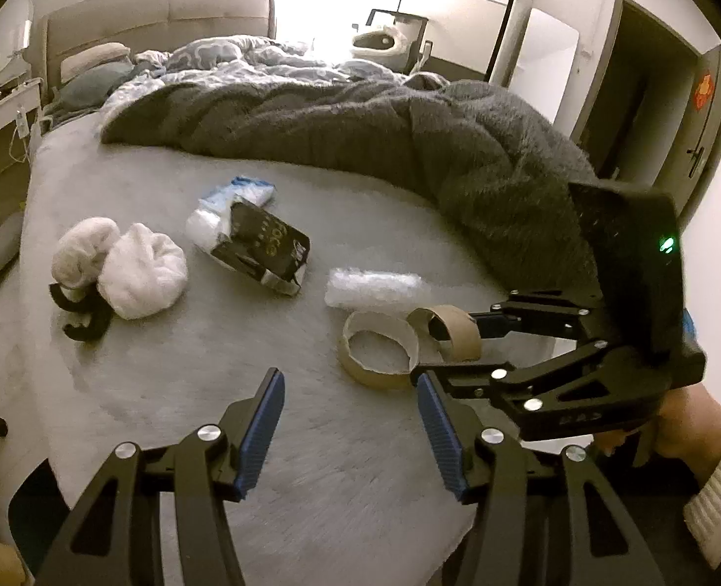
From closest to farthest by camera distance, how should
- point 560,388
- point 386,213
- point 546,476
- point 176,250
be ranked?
point 546,476, point 560,388, point 176,250, point 386,213

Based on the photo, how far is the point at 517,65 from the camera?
1.463 meters

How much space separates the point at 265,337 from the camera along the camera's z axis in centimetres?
18.9

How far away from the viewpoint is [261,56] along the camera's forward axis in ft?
3.599

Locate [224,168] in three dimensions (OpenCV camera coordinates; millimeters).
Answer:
(-171, -160, 334)

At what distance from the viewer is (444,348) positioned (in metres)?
0.192

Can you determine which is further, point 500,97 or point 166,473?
point 500,97

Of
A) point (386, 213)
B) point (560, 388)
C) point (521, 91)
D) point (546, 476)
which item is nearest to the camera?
point (546, 476)

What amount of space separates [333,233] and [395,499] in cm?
22.3

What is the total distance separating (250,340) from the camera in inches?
7.27

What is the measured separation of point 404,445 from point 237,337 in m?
0.124

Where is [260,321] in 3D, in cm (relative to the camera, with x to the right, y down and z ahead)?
(-6.7, 1.9, 19.6)

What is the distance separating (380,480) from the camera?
14.0 centimetres

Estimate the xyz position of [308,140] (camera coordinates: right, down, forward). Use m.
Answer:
(-0.063, -0.188, 0.334)

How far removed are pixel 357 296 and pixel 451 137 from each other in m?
0.205

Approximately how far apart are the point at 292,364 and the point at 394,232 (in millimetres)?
170

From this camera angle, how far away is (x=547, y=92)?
1470 mm

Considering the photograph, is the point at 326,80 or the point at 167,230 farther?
the point at 326,80

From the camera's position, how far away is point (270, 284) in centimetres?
20.2

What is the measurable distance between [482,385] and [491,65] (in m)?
2.083

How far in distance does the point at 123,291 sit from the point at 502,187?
31.2cm

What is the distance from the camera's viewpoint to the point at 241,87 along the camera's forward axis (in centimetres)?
34.9

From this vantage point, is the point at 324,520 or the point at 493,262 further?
the point at 493,262
